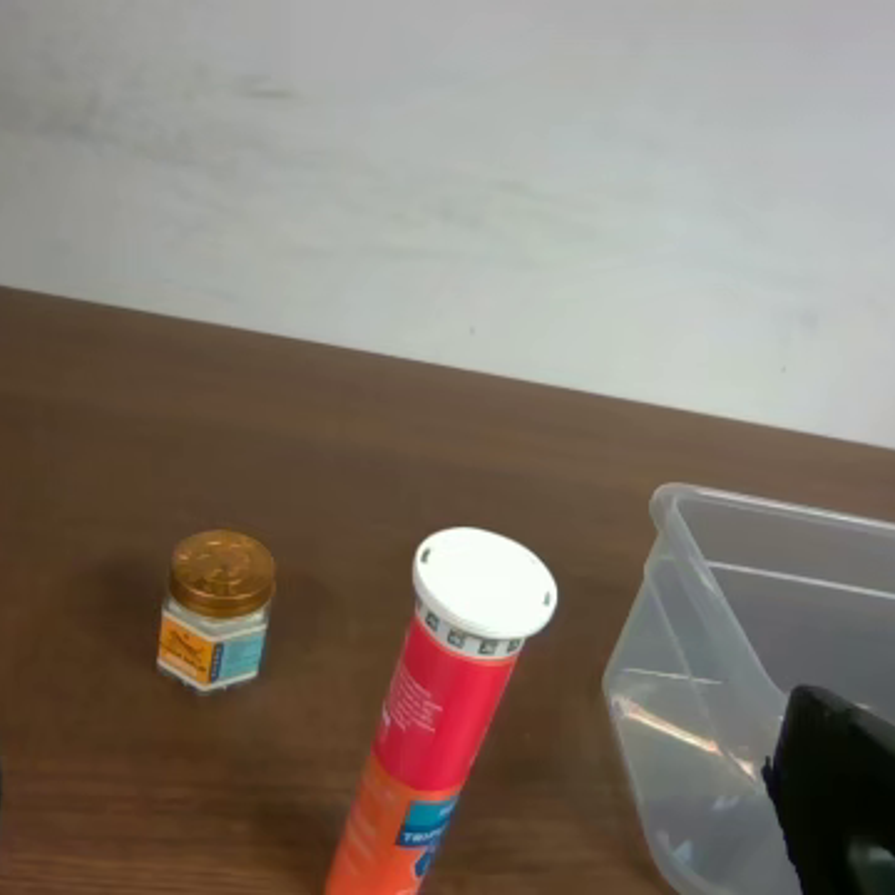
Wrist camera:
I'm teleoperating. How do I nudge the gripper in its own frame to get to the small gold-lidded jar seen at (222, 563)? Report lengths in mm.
left 63, down 98, forward 180
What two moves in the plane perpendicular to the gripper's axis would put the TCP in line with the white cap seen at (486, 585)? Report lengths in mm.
right 22, down 35
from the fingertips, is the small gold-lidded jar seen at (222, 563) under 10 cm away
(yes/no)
No.
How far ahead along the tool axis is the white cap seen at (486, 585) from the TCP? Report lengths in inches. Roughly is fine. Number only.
3
